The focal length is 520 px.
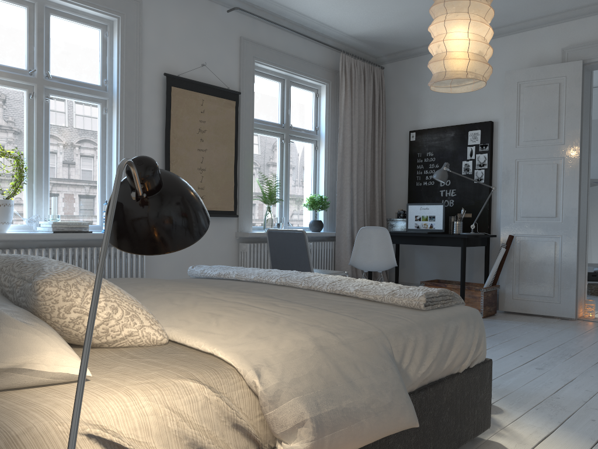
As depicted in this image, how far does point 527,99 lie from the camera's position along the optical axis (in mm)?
4905

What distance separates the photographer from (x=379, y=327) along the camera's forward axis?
160cm

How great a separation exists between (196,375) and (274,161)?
429 cm

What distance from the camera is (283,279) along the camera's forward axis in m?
2.31

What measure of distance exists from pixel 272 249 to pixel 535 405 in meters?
2.22

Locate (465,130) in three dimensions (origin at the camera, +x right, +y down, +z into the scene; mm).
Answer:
(1746, -1081, 5421)

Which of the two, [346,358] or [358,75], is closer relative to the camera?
[346,358]

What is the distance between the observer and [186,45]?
4314mm

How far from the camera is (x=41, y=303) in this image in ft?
3.67

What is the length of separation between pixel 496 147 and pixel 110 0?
12.4ft

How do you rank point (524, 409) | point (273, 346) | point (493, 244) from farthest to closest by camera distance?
point (493, 244), point (524, 409), point (273, 346)

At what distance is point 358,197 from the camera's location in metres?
5.71

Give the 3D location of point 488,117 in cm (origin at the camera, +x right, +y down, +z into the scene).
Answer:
(194, -120, 531)

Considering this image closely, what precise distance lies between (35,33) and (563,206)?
453 centimetres

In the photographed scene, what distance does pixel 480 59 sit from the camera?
2.63 meters

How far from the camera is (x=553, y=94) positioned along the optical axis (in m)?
4.78

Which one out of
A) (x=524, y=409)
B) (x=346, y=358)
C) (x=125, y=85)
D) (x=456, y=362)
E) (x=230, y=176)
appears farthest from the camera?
(x=230, y=176)

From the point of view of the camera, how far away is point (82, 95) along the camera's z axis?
12.4ft

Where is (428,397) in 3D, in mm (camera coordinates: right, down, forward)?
(428, 539, 1705)

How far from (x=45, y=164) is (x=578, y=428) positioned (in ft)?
11.6

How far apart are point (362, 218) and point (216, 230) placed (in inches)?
71.9

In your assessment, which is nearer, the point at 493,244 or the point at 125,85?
the point at 125,85
